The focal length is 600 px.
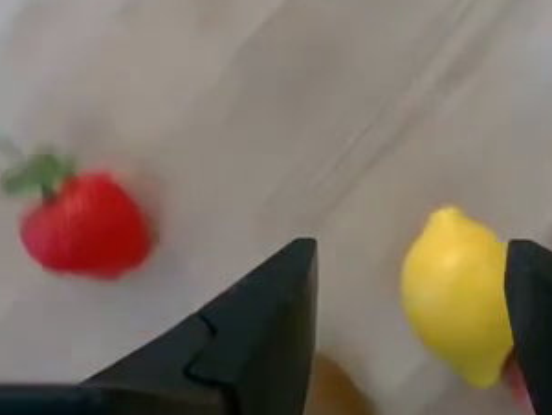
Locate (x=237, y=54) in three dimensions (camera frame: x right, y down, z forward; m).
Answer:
(-0.014, -0.058, 0.228)

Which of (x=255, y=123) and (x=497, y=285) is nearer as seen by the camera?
(x=497, y=285)

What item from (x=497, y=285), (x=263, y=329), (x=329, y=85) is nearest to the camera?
(x=263, y=329)

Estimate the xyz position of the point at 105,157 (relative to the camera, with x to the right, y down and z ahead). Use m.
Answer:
(-0.064, -0.020, 0.238)

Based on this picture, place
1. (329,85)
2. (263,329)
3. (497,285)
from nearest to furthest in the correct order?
(263,329), (497,285), (329,85)

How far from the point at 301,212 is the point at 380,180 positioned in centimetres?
3.3

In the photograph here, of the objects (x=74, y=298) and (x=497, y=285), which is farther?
(x=74, y=298)

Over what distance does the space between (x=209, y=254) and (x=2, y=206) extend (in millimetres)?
81

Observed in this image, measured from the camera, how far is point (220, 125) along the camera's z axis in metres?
0.231

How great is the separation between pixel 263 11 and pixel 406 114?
67 mm

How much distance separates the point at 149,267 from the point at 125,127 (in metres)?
0.054

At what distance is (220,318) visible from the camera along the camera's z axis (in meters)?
0.075

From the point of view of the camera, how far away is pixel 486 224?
0.728 ft

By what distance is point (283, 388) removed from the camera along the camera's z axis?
8.1 cm

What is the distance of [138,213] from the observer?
9.24 inches

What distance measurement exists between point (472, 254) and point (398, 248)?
0.125 ft

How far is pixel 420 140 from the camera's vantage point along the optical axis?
0.222 metres

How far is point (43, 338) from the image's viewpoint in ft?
0.810

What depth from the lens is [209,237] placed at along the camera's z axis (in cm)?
23.6

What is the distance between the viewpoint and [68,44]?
23.6cm

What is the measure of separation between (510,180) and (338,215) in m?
0.068

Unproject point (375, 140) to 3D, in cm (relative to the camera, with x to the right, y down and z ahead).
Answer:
(3.8, -2.6, 22.4)
